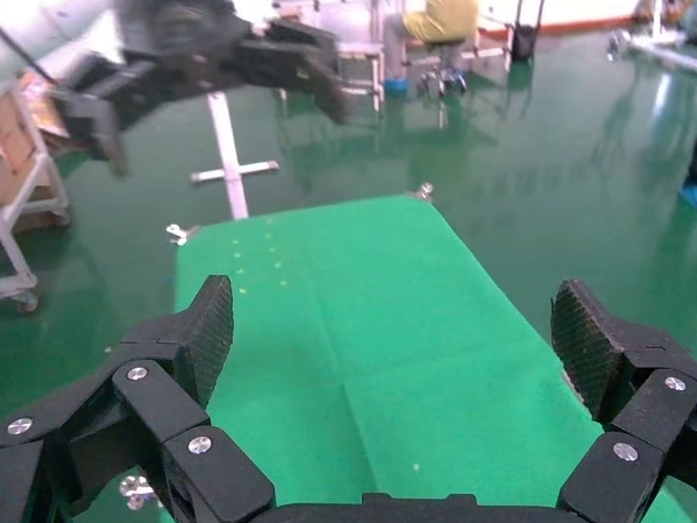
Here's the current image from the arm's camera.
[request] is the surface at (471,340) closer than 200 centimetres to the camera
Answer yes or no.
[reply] Yes
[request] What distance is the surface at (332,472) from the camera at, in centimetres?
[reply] Maybe 66.6 centimetres.
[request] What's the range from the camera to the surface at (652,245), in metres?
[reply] That's 2.134 metres.
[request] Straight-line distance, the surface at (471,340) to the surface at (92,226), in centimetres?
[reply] Roughly 213.6 centimetres.
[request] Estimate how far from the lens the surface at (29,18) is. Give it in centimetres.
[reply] About 48.2 centimetres from the camera.
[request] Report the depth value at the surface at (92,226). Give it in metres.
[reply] Estimated at 2.418 metres.
